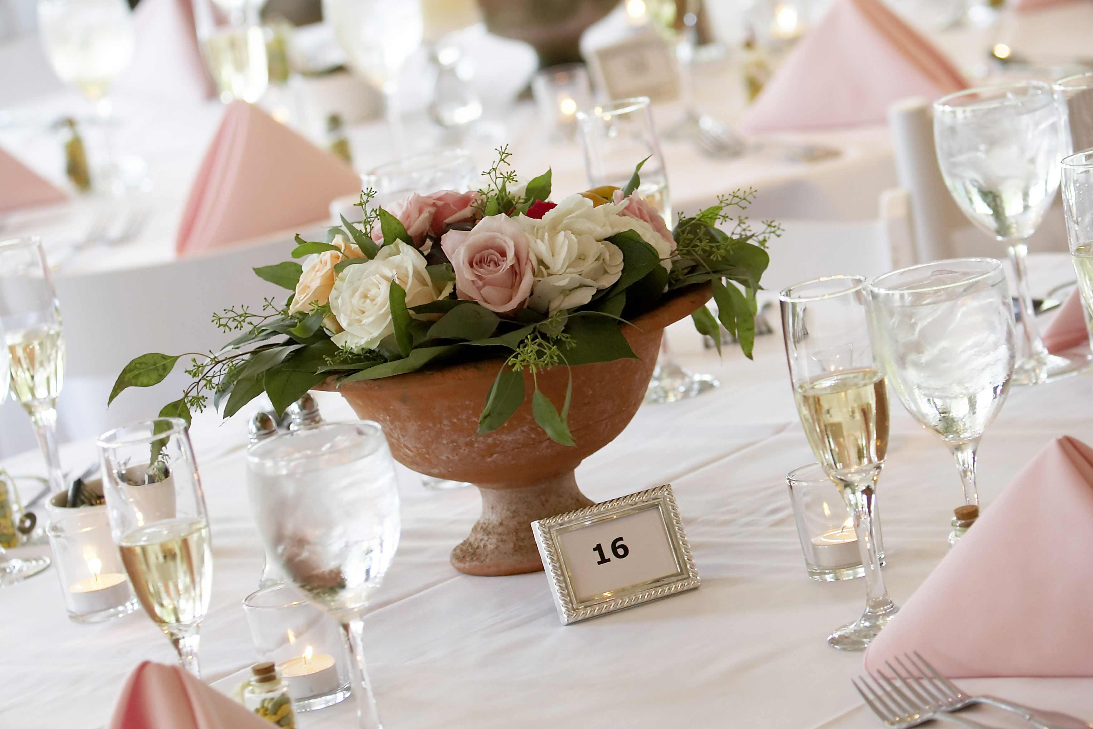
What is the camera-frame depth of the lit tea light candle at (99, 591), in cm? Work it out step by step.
Edges: (67, 600), (130, 586)
Real size parallel to the image plane ≈ 4.0 cm
Apparent size = √((130 − 67)² + (600 − 586)²) = 65 px
Focal length ≈ 2980 px
Depth = focal length × real size ÷ apparent size = 2980 × 4.0 ÷ 65 = 183.4 cm
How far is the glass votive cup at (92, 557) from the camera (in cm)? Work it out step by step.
Edges: (71, 515), (106, 619)
Real size parallel to the image plane ≈ 6.9 cm
Apparent size = √((106 − 71)² + (619 − 515)²) = 110 px
Depth = focal length × real size ÷ apparent size = 2980 × 6.9 ÷ 110 = 186.9 cm
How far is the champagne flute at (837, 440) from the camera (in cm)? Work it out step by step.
Edges: (811, 279), (865, 647)
Real size parallel to the image plane ≈ 20.0 cm
Apparent size = √((865 − 811)² + (647 − 279)²) = 372 px
Depth = focal length × real size ÷ apparent size = 2980 × 20.0 ÷ 372 = 160.2 cm
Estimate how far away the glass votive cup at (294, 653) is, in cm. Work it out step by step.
Edges: (279, 582), (321, 708)
Real size parallel to the image plane ≈ 7.6 cm
Apparent size = √((321 − 279)² + (708 − 582)²) = 133 px
Depth = focal length × real size ÷ apparent size = 2980 × 7.6 ÷ 133 = 170.3 cm
